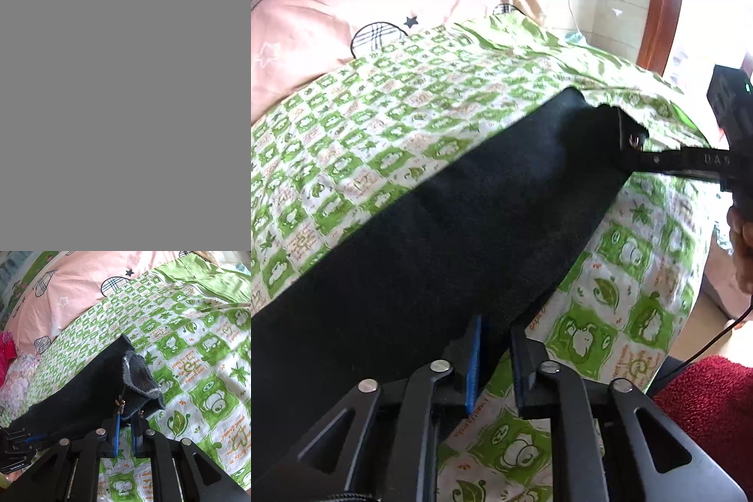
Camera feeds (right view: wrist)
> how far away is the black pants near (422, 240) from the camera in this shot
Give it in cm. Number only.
15.3
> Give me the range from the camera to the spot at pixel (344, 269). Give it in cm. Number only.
13.7
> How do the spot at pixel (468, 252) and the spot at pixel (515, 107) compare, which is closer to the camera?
spot at pixel (468, 252)
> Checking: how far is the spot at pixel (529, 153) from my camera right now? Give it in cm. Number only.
19.8
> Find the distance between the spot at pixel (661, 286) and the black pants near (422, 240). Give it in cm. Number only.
17.4
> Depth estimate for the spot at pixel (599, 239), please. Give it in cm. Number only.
16.6
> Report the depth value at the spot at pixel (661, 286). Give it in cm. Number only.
14.6
